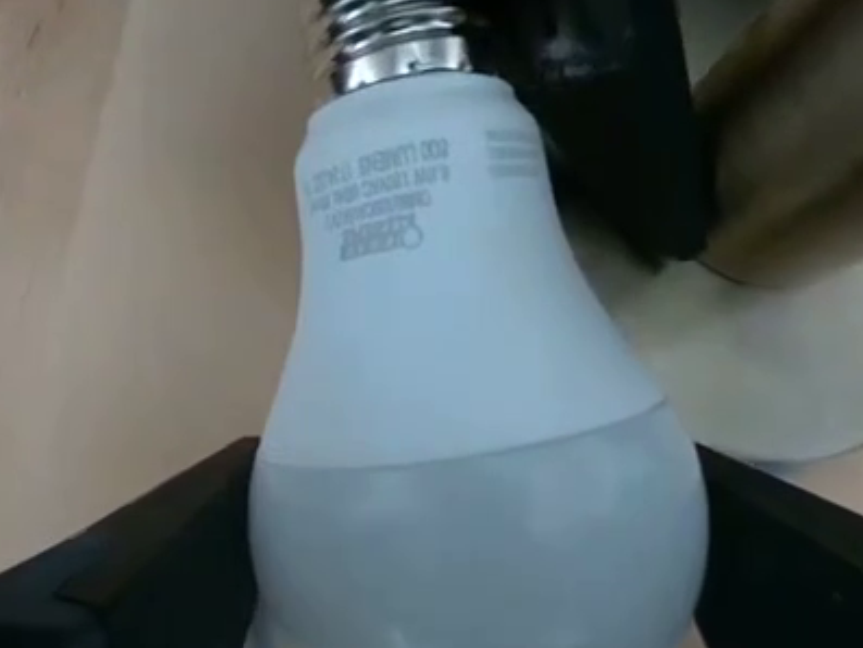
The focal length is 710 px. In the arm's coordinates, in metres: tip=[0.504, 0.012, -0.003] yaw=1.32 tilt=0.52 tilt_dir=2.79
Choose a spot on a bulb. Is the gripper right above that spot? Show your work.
Bulb: at (479, 531)
Where the gripper would land: (469, 460)
Gap right in the picture ≈ -0.003 m
Gap up in the picture ≈ -0.008 m
Picture right, in the arm's axes = (cos(yaw), sin(yaw)) = (cos(1.32), sin(1.32)) = (0.248, 0.969)
Picture up, in the arm's axes = (-sin(yaw), cos(yaw)) = (-0.969, 0.248)
Move = gap right · picture right + gap up · picture up = -0.003 · (0.248, 0.969) + (-0.008) · (-0.969, 0.248) = (0.007, -0.005) m
Target = tip + move = (0.504, 0.012) + (0.007, -0.005) = (0.511, 0.007) m
Length of the move = √(0.007² + (-0.005)²) = 0.009 m
Lined up (within 0.02 m)? 0.009 < 0.02, so yes
